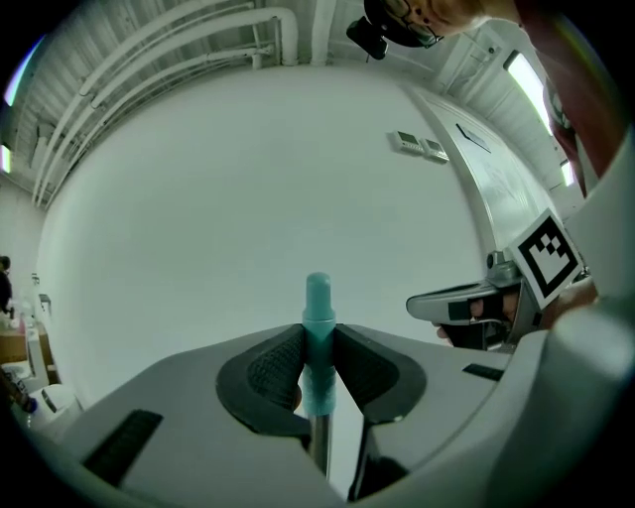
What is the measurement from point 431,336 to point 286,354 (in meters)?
0.338

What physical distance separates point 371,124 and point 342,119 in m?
0.096

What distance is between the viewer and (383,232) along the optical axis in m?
0.295

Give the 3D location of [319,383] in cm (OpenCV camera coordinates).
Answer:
(0.1, 9.2, 8.6)

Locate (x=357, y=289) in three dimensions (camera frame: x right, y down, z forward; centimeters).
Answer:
(7.3, 6.6, 26.5)

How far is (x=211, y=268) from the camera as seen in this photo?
25.6cm

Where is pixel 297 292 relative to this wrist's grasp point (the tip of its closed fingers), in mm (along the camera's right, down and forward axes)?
(-45, 15, 147)

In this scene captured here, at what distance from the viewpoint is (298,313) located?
0.249 metres

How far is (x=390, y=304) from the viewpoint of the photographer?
0.263 m

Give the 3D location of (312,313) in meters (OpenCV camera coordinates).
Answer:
(-0.004, 0.039, 0.093)

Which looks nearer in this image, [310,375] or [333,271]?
[310,375]

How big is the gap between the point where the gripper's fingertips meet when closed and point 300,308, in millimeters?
152

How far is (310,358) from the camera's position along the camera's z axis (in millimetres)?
92

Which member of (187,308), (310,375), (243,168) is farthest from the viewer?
(243,168)

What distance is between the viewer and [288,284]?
259mm

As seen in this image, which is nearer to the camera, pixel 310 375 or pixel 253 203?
pixel 310 375

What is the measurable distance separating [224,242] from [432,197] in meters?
0.512

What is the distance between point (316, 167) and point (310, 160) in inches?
1.06

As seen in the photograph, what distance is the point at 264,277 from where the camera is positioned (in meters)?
0.259

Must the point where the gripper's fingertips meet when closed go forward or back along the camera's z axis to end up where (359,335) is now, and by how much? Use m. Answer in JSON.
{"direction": "back", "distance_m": 0.033}

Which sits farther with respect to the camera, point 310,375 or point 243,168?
point 243,168

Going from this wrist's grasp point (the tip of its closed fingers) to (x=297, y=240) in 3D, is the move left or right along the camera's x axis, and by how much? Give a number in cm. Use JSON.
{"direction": "left", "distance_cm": 4.7}

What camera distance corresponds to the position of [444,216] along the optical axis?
0.323 m

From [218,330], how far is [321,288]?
0.260m

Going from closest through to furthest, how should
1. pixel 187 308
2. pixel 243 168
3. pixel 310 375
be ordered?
pixel 310 375
pixel 187 308
pixel 243 168

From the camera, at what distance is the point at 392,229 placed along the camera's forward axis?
29.9cm

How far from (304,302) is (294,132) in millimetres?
436
